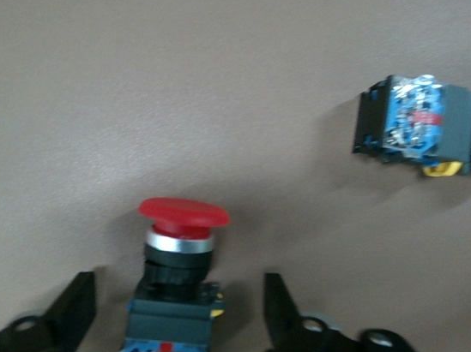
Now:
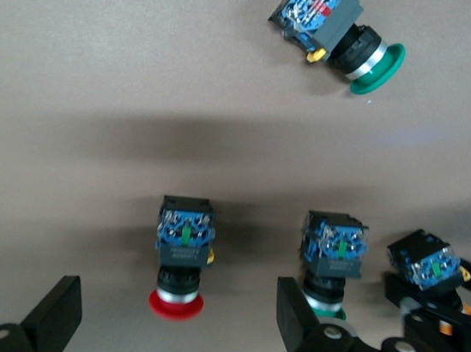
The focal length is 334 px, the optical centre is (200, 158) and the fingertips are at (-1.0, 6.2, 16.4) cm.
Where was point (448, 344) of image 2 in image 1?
out of view
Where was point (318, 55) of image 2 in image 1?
[451, 169]
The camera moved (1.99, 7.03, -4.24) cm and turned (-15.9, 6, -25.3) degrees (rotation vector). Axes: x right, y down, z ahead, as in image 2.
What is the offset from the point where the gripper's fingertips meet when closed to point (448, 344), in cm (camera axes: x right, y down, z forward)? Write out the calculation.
Match in image 1: out of view, so can't triangulate
Estimated depth ≈ 20.9 cm
Right of the camera ≈ 15.6 cm
Down from the camera ≈ 11.8 cm
Offset = (right, down, depth) − fingertips = (15.6, 11.8, 20.9) − (-1.0, 6.2, 16.4) = (16.6, 5.6, 4.5) cm
Between the fingers? no
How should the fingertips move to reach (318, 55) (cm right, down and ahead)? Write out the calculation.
Match in image 1: (451, 169)
Lens distortion: small
Corrected for the turn = (451, 169) rotated by (15.9, -6, 25.3) degrees = (391, 173)
Disparity in y = 173 − 55 = 118 px
Pixels from centre = 173 − 158 = 15 px
Depth = (focal length × move down − pixels from centre × move ahead) ÷ disparity = (334 × 7.03 − 15 × (-4.24)) ÷ 118 = (2348.02 − (-63.6)) ÷ 118 = 2411.62 ÷ 118 = 20.4 cm
Right of the camera = (x − centre x) × depth ÷ focal length = (318 − 200) × 20.4 ÷ 334 = 7.2 cm
Down from the camera = (y − centre y) × depth ÷ focal length = (55 − 158) × 20.4 ÷ 334 = -6.3 cm
Offset = (right, down, depth) − fingertips = (7.2, -6.3, 20.4) − (-1.0, 6.2, 16.4) = (8.2, -12.5, 4.0) cm
Between the fingers? no
